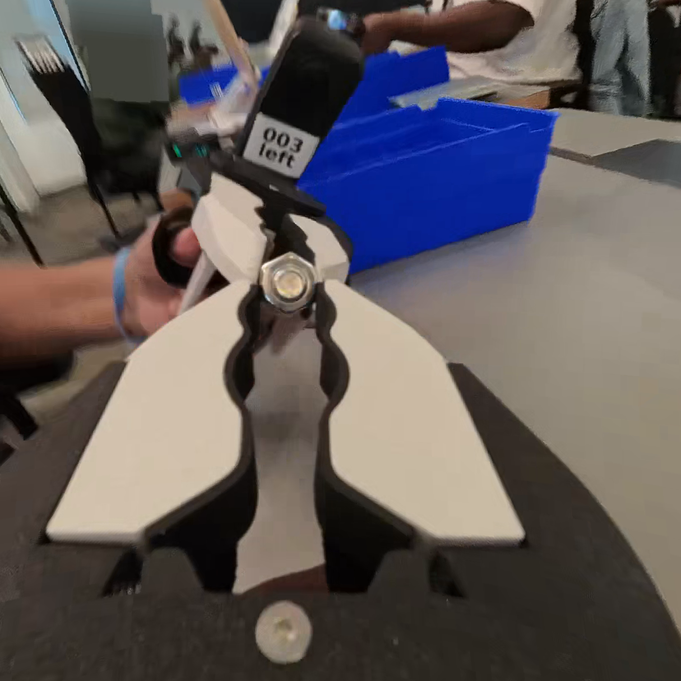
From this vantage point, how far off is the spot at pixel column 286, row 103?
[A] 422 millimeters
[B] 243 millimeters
B
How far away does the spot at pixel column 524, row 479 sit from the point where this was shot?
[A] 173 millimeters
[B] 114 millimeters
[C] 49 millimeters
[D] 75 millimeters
D
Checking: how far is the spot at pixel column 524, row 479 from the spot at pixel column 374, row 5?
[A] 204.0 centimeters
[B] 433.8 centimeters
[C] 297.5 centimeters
B
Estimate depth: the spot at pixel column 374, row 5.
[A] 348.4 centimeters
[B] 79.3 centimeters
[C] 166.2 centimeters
A
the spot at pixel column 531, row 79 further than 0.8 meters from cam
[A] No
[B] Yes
B
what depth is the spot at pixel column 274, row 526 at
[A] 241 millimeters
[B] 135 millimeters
A
